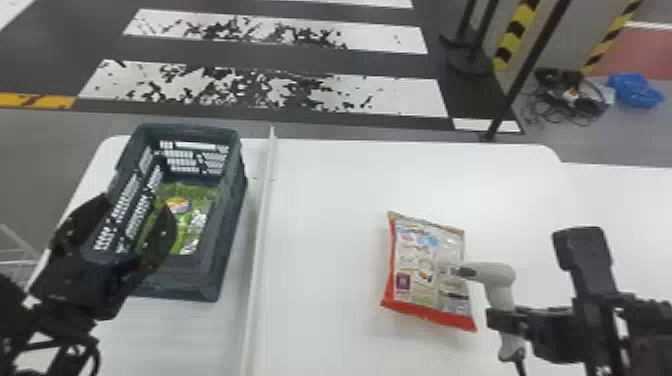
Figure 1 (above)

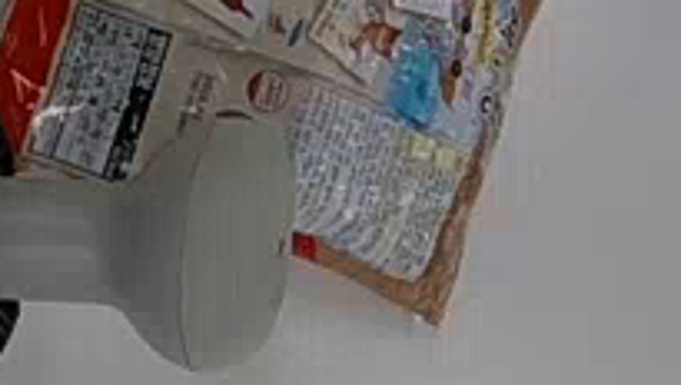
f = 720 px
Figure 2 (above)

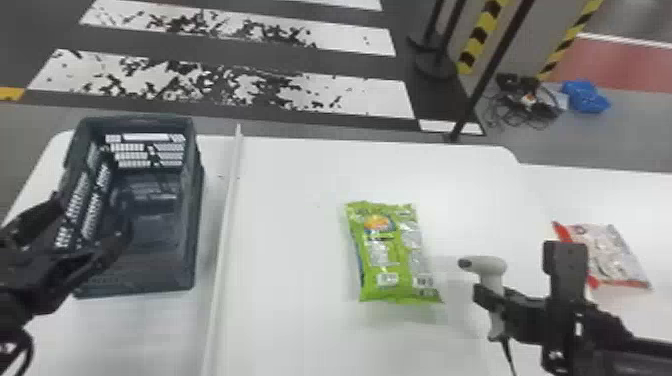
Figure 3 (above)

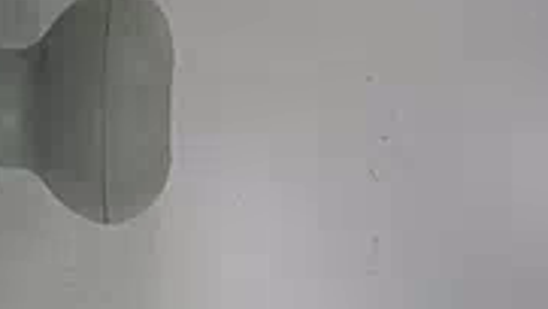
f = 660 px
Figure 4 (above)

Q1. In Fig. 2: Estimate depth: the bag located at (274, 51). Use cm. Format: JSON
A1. {"value_cm": 26.5}

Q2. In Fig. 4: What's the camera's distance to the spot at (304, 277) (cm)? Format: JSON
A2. {"value_cm": 34.0}

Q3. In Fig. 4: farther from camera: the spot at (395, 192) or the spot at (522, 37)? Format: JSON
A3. {"value": "spot at (522, 37)"}

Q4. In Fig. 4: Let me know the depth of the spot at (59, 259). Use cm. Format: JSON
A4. {"value_cm": 25.5}

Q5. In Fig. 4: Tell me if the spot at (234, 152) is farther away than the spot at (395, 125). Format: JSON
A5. {"value": false}

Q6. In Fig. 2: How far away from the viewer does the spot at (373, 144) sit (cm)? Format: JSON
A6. {"value_cm": 29.1}

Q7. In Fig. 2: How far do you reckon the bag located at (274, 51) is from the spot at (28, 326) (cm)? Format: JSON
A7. {"value_cm": 14.2}

